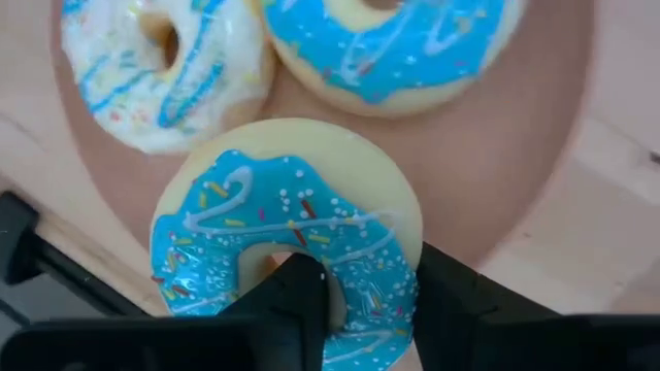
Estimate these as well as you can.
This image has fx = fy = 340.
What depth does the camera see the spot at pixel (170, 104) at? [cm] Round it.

11 cm.

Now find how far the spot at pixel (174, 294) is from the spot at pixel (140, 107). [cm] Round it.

7 cm.

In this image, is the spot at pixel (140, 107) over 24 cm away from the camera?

No.

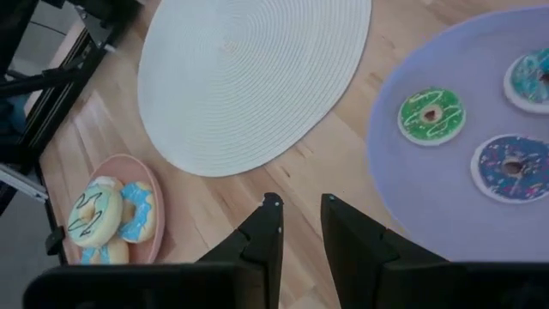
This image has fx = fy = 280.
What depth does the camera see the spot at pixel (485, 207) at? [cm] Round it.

21 cm.

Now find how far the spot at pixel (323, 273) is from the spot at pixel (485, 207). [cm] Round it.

15 cm.

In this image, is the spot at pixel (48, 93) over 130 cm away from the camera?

No.

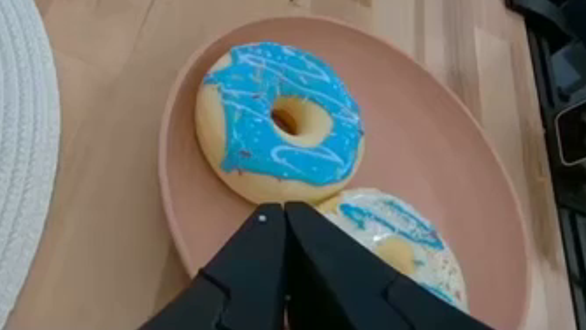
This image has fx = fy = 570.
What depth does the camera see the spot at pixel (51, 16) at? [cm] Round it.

26 cm.

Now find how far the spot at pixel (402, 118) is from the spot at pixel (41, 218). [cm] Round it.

20 cm.

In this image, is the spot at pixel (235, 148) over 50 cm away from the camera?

No.

